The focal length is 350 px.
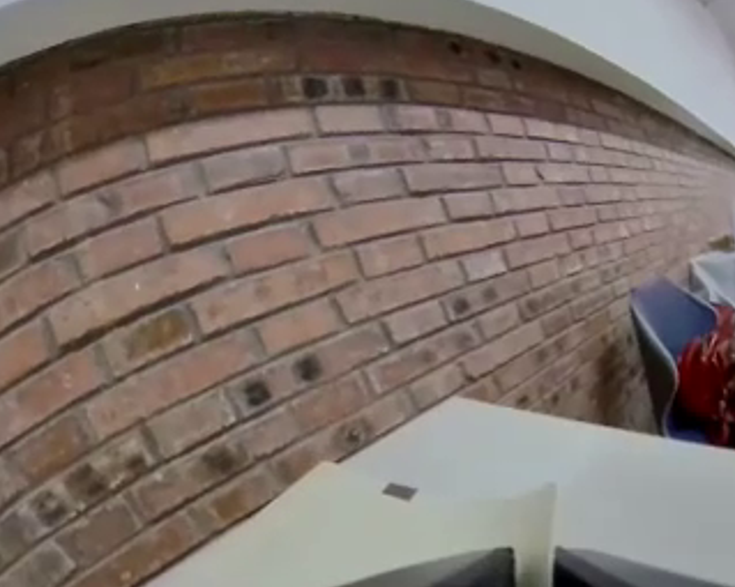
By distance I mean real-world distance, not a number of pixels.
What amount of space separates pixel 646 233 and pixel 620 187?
0.735 ft

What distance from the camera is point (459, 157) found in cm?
67.1

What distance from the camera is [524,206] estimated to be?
0.728m

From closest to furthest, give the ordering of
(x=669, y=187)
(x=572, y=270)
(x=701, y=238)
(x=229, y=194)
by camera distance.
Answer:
(x=229, y=194) → (x=572, y=270) → (x=669, y=187) → (x=701, y=238)

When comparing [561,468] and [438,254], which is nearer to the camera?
[561,468]

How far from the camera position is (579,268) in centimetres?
79.5

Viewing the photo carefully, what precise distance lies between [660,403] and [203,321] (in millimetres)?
901

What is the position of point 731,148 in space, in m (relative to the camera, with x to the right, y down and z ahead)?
(2.440, -1.317, 1.640)

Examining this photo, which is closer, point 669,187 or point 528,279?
point 528,279

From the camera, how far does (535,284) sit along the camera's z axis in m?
0.718

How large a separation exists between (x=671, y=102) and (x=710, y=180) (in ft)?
3.620

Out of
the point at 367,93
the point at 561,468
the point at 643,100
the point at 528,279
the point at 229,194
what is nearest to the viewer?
the point at 561,468

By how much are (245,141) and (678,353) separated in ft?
3.289

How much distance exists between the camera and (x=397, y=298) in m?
0.585

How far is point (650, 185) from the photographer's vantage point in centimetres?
104.4

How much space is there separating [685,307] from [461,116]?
0.795 metres

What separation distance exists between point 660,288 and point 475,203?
1.928ft

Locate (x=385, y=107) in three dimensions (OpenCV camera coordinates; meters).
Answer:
(0.014, -0.323, 0.618)

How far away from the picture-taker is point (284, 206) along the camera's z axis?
53.6 centimetres

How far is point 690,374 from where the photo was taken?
55.5 cm

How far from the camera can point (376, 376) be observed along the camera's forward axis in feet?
1.811

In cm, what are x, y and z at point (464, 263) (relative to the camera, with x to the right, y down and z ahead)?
(17.4, -6.0, 64.6)
